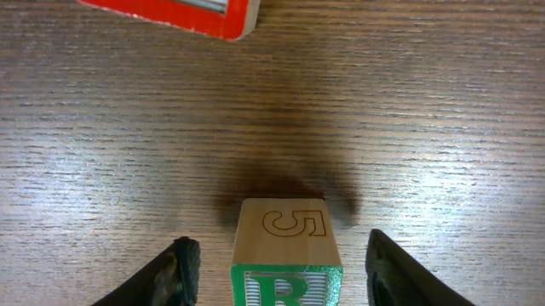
the block at [286, 268] side-to-side offset = 0.5 centimetres right
the block at [286, 268] range from camera = 7.4 centimetres
